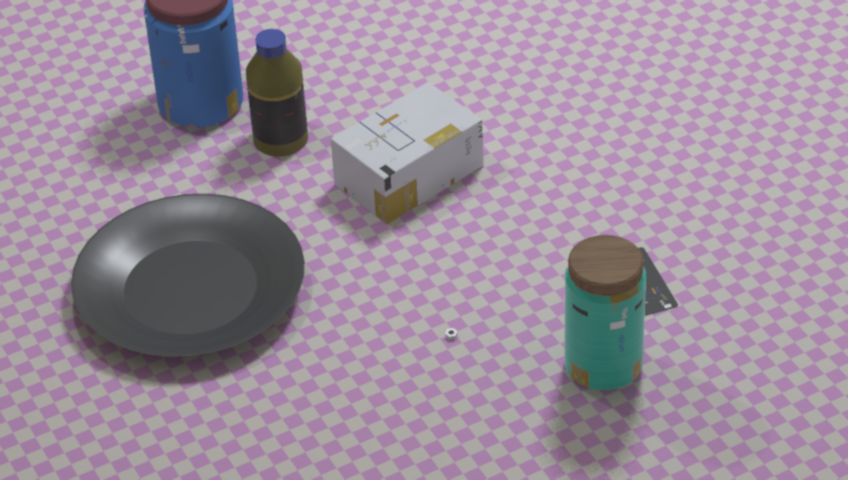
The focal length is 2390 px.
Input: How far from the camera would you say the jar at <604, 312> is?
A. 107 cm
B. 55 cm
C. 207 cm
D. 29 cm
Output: C. 207 cm
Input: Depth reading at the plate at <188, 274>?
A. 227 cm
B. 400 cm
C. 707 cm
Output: A. 227 cm
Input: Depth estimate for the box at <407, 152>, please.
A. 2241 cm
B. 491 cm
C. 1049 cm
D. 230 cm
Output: D. 230 cm
